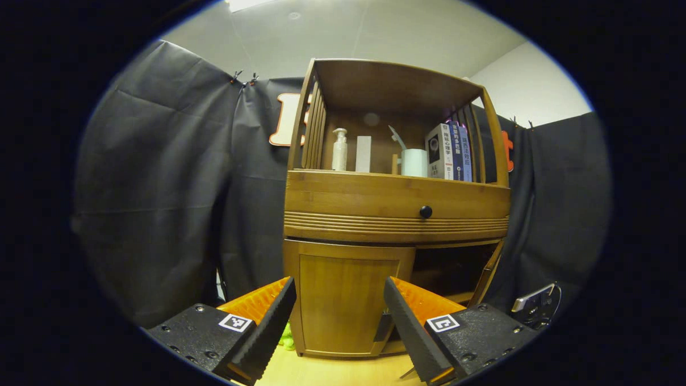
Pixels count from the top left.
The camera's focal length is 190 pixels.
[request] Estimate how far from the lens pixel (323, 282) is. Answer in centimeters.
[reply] 34 centimeters
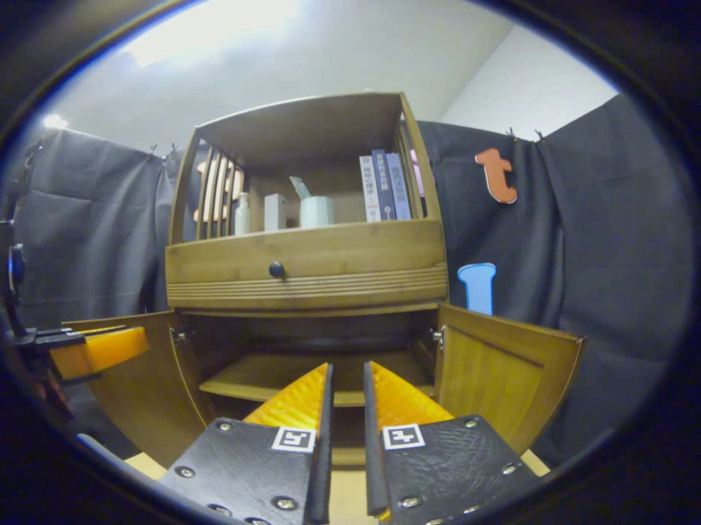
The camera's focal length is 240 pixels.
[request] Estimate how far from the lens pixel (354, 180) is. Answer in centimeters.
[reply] 80 centimeters
